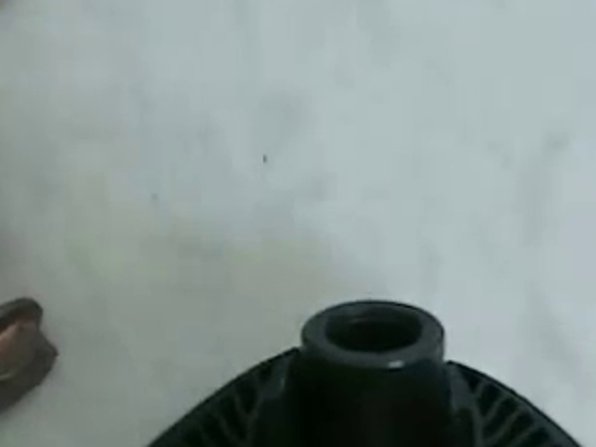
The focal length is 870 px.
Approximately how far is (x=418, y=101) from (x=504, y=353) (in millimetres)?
54

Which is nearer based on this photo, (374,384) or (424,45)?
(374,384)

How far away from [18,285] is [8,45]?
0.152 feet

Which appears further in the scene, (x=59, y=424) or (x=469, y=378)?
(x=59, y=424)

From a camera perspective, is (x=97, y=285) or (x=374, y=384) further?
(x=97, y=285)

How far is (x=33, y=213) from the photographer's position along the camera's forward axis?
6.94 inches

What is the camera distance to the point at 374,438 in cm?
12.1

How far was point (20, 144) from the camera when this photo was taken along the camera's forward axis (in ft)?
0.582

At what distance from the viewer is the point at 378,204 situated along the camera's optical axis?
0.176 m

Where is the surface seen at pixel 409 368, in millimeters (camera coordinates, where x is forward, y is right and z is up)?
(119, 15, -20)

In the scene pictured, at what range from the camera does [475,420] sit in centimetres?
11.5

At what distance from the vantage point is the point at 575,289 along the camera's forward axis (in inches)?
6.83

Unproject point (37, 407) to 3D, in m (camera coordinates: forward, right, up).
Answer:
(0.174, -0.049, -0.035)

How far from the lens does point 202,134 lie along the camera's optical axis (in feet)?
0.581

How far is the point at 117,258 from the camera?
6.92 inches

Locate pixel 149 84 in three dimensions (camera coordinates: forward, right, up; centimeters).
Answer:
(17.8, -2.9, 2.7)

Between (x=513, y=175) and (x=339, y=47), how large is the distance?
44mm

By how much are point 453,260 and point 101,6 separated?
0.085m

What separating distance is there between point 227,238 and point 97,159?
2.9 centimetres

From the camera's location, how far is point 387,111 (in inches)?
6.97
